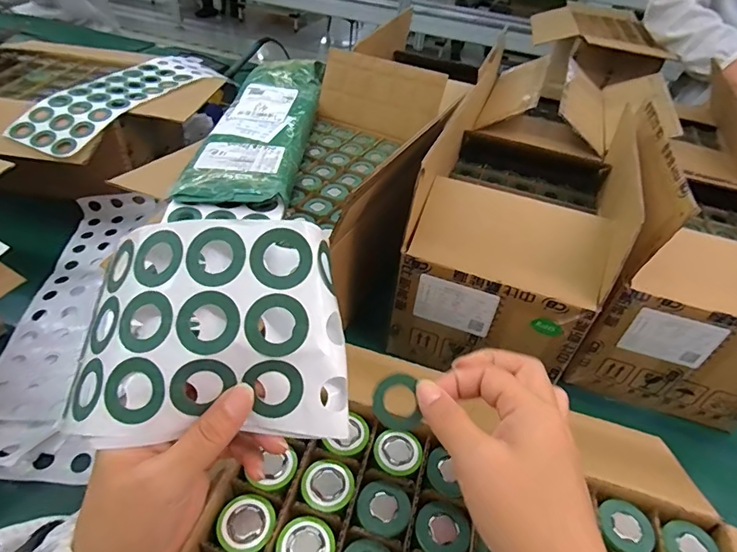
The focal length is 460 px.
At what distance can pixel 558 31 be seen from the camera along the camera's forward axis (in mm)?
1046

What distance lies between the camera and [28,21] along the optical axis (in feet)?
4.741

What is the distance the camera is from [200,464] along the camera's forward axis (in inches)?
8.62

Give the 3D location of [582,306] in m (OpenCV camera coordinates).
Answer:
(0.196, 0.028, 0.420)

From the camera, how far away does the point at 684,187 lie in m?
0.406

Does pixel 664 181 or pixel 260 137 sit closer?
pixel 664 181

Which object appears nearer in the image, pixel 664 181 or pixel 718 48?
pixel 664 181

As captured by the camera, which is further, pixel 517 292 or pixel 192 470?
pixel 517 292

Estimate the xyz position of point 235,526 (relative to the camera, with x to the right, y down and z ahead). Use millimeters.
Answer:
(-76, 143, 262)

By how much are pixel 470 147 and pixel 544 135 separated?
5.59 inches

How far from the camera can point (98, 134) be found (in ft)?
1.993

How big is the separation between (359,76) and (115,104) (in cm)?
34.8

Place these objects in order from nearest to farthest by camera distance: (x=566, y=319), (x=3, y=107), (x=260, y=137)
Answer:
1. (x=566, y=319)
2. (x=260, y=137)
3. (x=3, y=107)

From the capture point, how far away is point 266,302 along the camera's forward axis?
9.12 inches

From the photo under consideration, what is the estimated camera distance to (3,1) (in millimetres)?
1460

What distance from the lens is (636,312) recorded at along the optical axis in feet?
1.486

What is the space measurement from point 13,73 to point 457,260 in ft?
2.491

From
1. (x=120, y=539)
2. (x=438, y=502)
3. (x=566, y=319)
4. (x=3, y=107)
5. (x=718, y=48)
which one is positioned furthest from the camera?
(x=718, y=48)

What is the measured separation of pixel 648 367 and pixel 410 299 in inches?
10.44

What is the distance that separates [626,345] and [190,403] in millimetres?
438

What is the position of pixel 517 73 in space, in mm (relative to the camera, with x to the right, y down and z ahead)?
(275, -375, 845)

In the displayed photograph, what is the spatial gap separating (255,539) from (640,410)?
0.470 m

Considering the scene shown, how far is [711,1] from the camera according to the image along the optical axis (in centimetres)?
88.5
